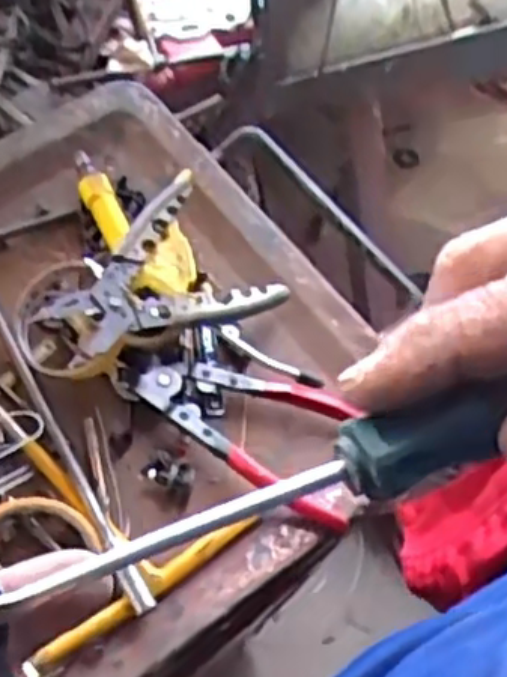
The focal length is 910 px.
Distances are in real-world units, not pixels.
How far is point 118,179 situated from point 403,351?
1.709ft

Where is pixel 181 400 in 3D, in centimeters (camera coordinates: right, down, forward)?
(-4.9, 4.3, 61.9)

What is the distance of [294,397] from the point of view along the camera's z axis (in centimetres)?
62.7

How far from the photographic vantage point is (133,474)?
0.600 metres

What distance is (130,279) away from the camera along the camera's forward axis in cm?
61.1

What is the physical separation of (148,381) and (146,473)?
2.50 inches

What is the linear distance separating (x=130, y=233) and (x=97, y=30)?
372 millimetres

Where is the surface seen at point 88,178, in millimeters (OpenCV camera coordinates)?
(-121, -115, 665)

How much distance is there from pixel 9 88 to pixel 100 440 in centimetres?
42.6

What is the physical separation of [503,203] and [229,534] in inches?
50.59

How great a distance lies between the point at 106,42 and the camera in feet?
2.885

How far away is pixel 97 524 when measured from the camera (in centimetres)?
56.0

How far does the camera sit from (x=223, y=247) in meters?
0.687

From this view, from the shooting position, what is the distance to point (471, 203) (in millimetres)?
1668

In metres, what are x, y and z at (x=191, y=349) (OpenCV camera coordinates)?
(-0.044, 0.009, 0.644)

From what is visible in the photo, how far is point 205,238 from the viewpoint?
2.244 ft

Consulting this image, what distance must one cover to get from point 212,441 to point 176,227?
161 millimetres

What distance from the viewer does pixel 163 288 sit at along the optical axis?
0.626 meters
